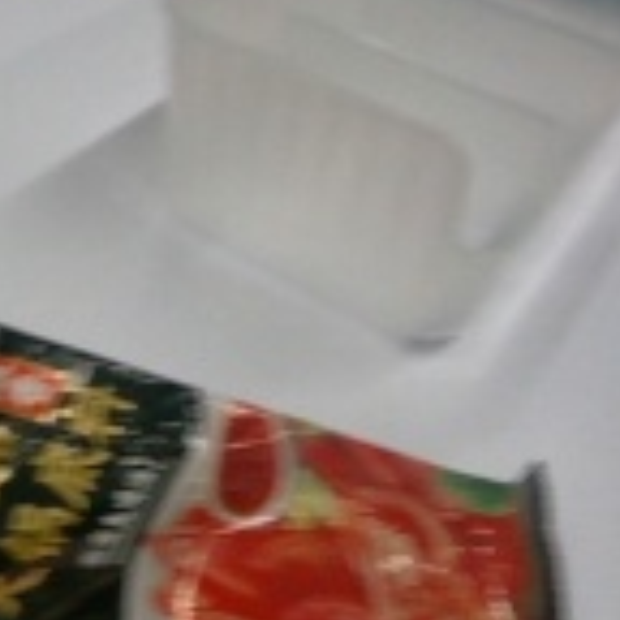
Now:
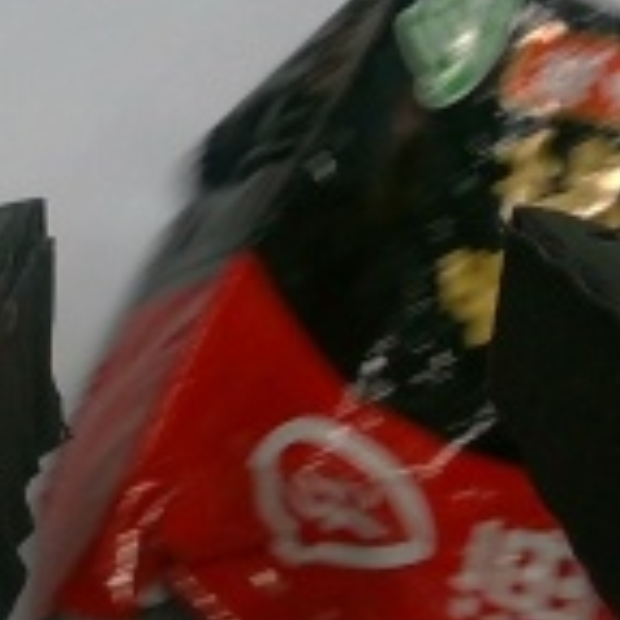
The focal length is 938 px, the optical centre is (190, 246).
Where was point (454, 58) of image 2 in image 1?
out of view
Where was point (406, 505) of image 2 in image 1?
out of view
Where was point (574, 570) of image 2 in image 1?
out of view
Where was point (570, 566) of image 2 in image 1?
out of view
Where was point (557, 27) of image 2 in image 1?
out of view
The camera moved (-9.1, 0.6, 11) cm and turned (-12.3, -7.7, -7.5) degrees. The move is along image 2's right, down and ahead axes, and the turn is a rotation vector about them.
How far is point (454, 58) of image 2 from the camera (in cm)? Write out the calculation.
In image 1: out of view, so can't triangulate
Depth by eye ≈ 16.8 cm
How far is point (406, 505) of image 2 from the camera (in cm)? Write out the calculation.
In image 1: out of view, so can't triangulate
Depth by eye ≈ 12.1 cm
